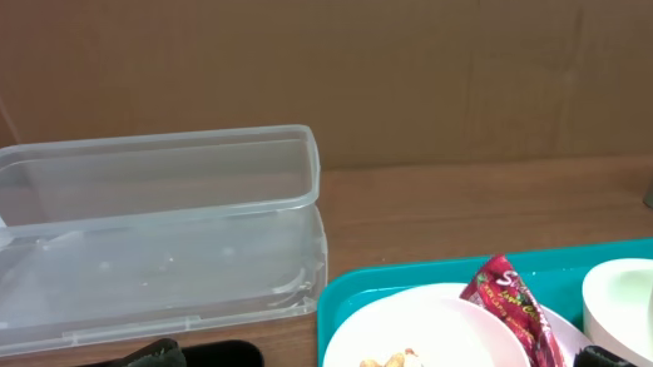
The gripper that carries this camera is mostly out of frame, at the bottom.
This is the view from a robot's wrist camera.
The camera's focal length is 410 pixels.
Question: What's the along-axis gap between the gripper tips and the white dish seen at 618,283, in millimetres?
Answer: about 194 mm

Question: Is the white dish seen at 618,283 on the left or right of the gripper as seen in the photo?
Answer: right

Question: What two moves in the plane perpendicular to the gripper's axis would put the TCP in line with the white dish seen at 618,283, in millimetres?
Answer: right by 187 mm, down by 115 mm

